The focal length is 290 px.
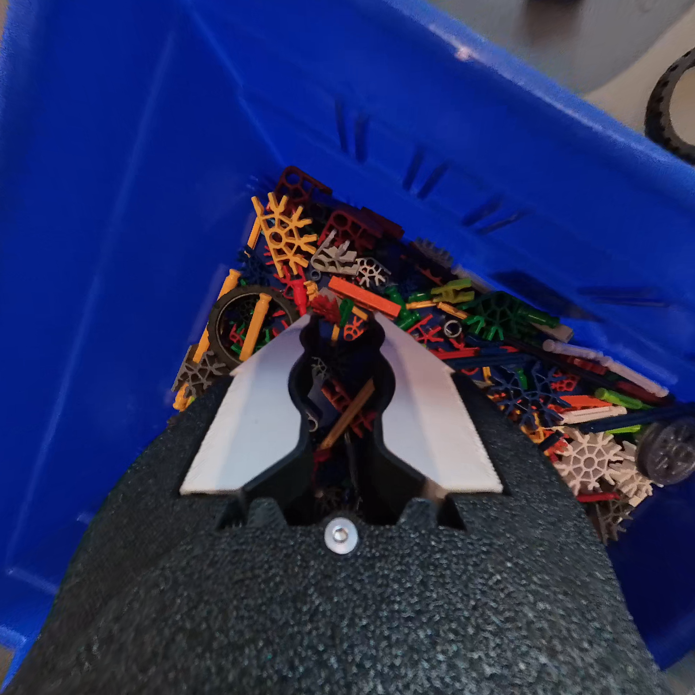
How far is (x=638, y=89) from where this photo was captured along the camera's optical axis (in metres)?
0.13

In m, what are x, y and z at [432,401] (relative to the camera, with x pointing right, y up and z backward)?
(0.024, -0.015, -0.084)

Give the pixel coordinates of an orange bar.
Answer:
(364,297)

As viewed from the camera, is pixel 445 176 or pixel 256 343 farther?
pixel 256 343

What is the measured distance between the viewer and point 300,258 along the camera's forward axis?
144 millimetres

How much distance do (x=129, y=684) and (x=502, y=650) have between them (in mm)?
48

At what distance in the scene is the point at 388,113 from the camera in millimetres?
68

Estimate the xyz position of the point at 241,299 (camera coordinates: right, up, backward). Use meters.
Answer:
(-0.053, 0.024, -0.147)

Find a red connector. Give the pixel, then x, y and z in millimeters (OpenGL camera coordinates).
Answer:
(326, 306), at (-11, 20, -146)

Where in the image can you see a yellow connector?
(286,236)

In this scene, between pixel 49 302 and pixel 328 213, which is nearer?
pixel 49 302

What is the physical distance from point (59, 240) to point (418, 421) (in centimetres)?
10.2

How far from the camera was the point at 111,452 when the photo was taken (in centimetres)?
13.7

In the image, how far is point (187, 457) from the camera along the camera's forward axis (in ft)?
0.23

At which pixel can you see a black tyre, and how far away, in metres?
[240, 319], 0.155 metres

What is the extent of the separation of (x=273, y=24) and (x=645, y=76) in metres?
0.17

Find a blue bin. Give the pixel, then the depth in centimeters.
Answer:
(149,187), 8.6 centimeters

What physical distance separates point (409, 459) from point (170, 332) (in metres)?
0.12

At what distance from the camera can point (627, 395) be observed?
0.15 meters

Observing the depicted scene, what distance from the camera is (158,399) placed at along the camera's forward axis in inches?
5.92

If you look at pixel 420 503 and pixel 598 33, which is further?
pixel 598 33

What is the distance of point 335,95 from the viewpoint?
0.07 metres
